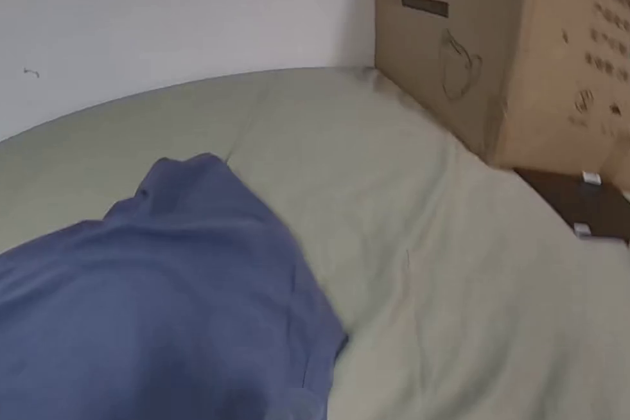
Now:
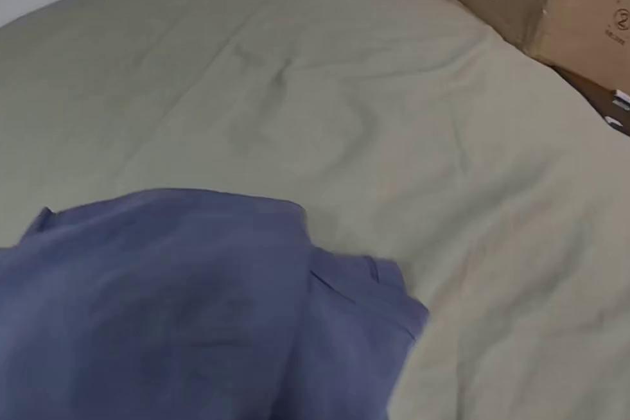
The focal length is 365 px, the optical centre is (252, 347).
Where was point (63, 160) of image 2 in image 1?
[56, 386]
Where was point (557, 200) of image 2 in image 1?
[519, 385]
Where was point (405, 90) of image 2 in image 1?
[371, 280]
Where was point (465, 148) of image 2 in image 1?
[429, 350]
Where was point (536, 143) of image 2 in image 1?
[503, 311]
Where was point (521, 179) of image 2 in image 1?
[484, 372]
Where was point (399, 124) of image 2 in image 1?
[364, 335]
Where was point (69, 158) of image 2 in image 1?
[61, 385]
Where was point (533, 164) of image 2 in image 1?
[498, 344]
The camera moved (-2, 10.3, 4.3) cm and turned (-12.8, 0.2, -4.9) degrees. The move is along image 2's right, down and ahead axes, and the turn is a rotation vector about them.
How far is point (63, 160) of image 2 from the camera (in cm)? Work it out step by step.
In image 1: (56, 386)
Lens distortion: too large to triangulate
Depth ~ 23.6 cm
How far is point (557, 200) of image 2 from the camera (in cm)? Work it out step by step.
In image 1: (519, 385)
Lens distortion: too large to triangulate
Depth ~ 19.3 cm
